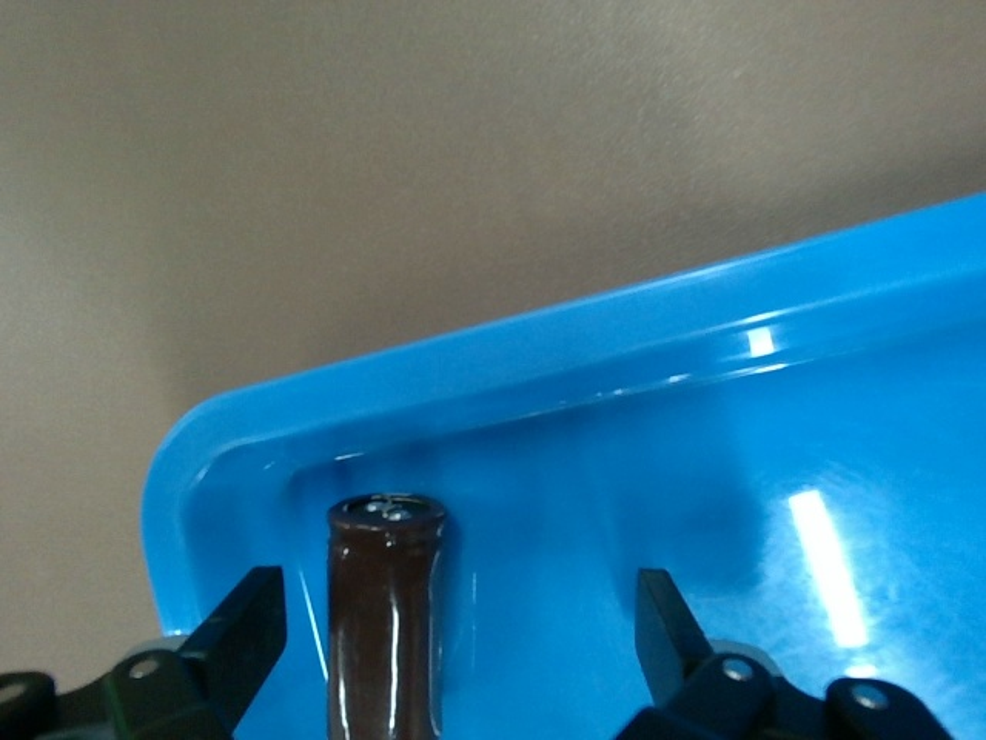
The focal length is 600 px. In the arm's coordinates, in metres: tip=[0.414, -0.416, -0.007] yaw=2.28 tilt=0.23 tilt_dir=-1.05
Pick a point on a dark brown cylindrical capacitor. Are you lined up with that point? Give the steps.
Dark brown cylindrical capacitor: at (385, 535)
Going straight down, the gripper lands at: (460, 602)
Gap right in the image: about -0.009 m
Gap up in the image: about 0.028 m
Image right, in the arm's axes = (cos(yaw), sin(yaw)) = (cos(2.28), sin(2.28)) = (-0.651, 0.759)
Image up, in the arm's axes = (-sin(yaw), cos(yaw)) = (-0.759, -0.651)
Move = gap right * image right + gap up * image up = -0.009 * (-0.651, 0.759) + 0.028 * (-0.759, -0.651) = (-0.015, -0.025) m
New position = tip + move = (0.414, -0.416) + (-0.015, -0.025) = (0.399, -0.441) m
Distance to move = sqrt((-0.015)^2 + (-0.025)^2) = 0.029 m
Lined up (within 0.02 m)? 0.029 >= 0.02, so no
